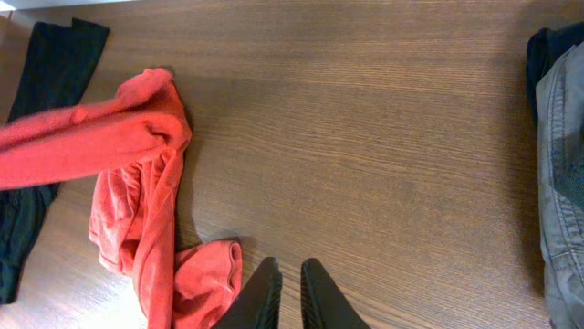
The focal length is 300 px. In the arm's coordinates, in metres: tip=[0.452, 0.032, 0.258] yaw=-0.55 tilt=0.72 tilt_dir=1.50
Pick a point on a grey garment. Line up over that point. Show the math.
Grey garment: at (560, 86)
Where the gripper would land: (376, 238)
Gap right in the image ≈ 0.157 m
Gap up in the image ≈ 0.126 m
Image right, in the arm's axes = (cos(yaw), sin(yaw)) = (cos(-0.55), sin(-0.55)) = (0.853, -0.523)
Image up, in the arm's axes = (-sin(yaw), cos(yaw)) = (0.523, 0.853)
Move = gap right × image right + gap up × image up = 0.157 × (0.853, -0.523) + 0.126 × (0.523, 0.853) = (0.200, 0.025) m
Goal = tip + move = (0.452, 0.032) + (0.200, 0.025) = (0.652, 0.057) m
Length of the move = √(0.200² + 0.025²) = 0.202 m
Lined up before moving (within 0.02 m)? 0.202 ≥ 0.02, so no
